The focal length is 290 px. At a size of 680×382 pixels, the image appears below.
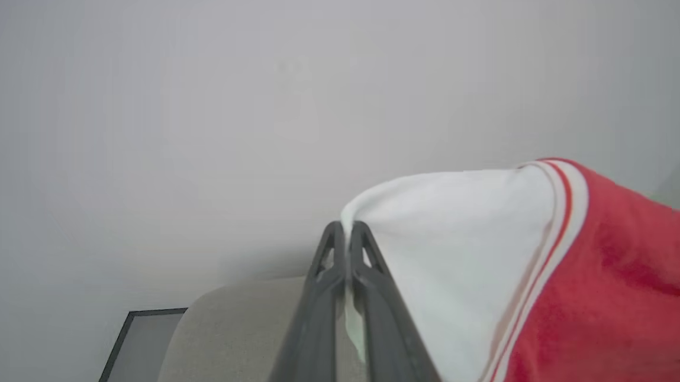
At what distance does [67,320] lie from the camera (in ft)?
2.135

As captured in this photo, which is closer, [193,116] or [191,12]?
[191,12]

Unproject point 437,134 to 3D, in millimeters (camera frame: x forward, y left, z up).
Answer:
(454, -155, 90)

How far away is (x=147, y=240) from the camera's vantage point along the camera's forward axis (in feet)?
1.901

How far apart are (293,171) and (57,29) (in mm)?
342

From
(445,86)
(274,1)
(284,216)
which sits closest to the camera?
(274,1)

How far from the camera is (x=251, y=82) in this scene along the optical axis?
0.383 m

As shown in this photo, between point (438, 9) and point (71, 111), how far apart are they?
508 millimetres

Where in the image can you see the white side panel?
(456,248)

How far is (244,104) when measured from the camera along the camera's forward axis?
0.403m

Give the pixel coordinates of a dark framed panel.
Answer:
(125,360)

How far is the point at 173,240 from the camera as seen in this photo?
589 millimetres

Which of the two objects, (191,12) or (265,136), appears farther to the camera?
(265,136)

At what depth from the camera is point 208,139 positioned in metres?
0.439

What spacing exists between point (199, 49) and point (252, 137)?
135 millimetres

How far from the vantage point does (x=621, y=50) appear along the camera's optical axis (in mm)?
370

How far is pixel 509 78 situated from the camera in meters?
0.394

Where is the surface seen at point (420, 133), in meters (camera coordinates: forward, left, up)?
(0.451, -0.127, 0.090)

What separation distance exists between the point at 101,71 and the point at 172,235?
0.329m
